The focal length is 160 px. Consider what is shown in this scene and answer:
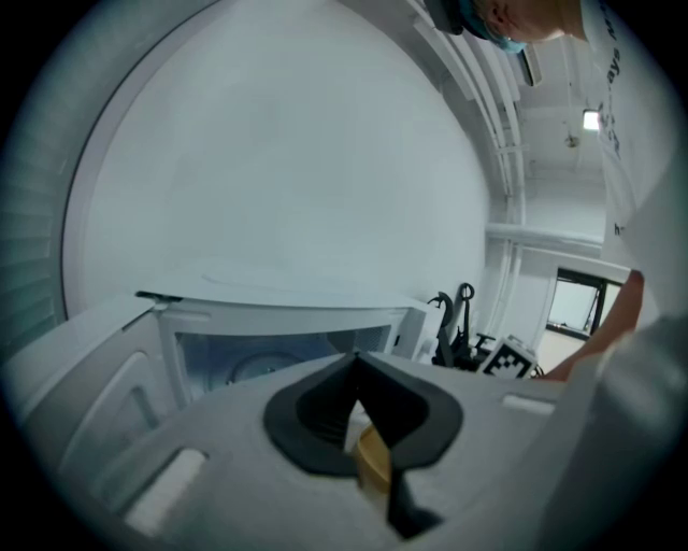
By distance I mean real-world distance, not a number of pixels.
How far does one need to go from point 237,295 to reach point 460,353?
167.6 cm

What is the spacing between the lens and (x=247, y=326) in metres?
0.14

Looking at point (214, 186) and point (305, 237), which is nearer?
point (214, 186)

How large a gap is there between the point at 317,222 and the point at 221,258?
295mm

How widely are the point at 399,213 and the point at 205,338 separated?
83.1cm

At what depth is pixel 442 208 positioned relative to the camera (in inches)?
38.58

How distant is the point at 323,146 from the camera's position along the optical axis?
446 millimetres

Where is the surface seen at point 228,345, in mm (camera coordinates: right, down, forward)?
(-265, 158, 298)

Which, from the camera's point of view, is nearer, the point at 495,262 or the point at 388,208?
the point at 388,208

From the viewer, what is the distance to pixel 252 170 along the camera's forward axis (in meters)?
0.35

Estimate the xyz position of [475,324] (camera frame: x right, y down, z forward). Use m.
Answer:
(2.186, 0.839, 2.273)

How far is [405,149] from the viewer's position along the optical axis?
67.4cm

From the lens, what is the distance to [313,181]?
0.46 m

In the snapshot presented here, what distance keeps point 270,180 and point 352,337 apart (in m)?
0.45

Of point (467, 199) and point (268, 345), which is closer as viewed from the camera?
point (268, 345)

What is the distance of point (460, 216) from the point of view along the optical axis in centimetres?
122.0

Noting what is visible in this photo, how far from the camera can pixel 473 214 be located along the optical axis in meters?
1.48

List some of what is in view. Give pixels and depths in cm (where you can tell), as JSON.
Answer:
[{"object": "microwave", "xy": [280, 344], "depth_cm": 38.2}, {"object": "container", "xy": [374, 457]}]
